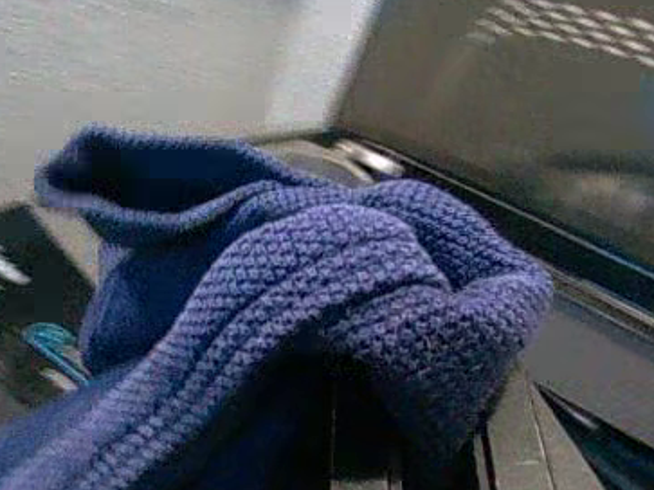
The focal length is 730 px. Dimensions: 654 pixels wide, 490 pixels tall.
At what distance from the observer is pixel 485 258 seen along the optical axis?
86 millimetres

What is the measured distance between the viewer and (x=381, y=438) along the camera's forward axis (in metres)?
0.07

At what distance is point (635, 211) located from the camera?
48.2cm

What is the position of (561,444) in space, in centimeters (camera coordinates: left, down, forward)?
(-2.5, 2.1, 7.6)

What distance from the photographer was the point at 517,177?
520 mm

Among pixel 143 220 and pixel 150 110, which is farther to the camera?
pixel 150 110

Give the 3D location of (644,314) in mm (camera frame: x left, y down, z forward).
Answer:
(-206, 45, 470)

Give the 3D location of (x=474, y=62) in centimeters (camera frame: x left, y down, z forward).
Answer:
(-10.8, -13.3, 52.4)

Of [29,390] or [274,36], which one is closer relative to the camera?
[29,390]

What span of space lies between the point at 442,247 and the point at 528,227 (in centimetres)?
44.3

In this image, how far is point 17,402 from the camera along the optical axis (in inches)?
9.61

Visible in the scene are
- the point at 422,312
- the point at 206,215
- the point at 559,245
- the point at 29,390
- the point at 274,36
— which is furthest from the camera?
the point at 274,36

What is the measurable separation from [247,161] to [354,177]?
406mm

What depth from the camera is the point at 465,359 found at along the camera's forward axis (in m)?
0.07

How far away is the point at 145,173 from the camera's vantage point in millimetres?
106

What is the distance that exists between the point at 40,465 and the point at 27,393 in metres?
0.18

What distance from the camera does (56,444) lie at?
0.09m

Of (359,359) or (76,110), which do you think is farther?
(76,110)

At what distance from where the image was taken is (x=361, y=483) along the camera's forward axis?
0.231 ft

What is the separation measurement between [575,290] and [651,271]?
0.168 feet

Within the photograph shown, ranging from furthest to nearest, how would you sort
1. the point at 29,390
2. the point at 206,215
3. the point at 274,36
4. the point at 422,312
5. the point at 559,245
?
the point at 274,36, the point at 559,245, the point at 29,390, the point at 206,215, the point at 422,312

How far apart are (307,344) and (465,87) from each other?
48.3cm

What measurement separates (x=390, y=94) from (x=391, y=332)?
507 millimetres
